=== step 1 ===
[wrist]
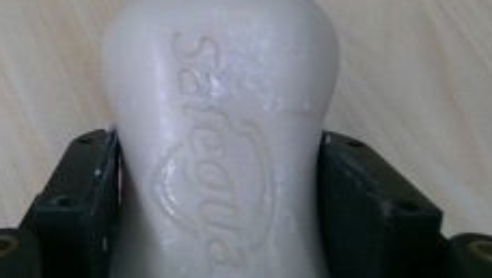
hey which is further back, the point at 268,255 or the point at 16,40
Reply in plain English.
I think the point at 16,40.
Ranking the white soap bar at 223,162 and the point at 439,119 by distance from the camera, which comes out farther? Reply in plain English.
I think the point at 439,119.
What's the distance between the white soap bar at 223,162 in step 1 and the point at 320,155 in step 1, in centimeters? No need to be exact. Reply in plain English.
It comes to 2 cm.
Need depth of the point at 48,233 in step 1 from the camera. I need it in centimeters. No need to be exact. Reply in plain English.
Approximately 7 cm.
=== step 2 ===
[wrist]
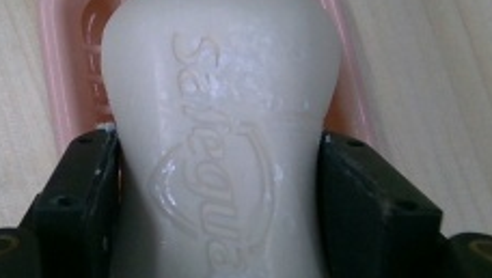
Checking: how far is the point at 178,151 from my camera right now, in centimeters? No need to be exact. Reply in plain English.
Roughly 8 cm.
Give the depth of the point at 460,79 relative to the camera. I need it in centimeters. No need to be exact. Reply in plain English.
The point at 460,79 sits about 17 cm away.
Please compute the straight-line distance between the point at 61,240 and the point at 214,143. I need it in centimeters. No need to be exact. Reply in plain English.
That's roughly 3 cm.
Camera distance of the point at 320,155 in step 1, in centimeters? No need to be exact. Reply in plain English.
Looks like 9 cm.
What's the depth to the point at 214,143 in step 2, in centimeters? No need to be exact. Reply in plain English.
It's about 8 cm away.
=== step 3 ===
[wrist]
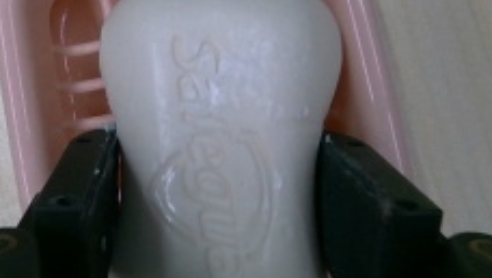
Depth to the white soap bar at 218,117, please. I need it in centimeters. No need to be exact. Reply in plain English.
The camera is 7 cm from the white soap bar at 218,117.
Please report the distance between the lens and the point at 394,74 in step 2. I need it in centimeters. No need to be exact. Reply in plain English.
Roughly 17 cm.
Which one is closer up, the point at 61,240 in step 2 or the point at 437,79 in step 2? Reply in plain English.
The point at 61,240 in step 2 is nearer the lens.
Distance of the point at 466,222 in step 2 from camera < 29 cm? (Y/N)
Y
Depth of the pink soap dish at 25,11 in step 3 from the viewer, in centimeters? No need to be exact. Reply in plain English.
Looks like 10 cm.
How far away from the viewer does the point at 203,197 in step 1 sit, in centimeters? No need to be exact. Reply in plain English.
It's about 8 cm away.
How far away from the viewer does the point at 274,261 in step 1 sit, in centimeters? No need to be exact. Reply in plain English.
Looks like 8 cm.
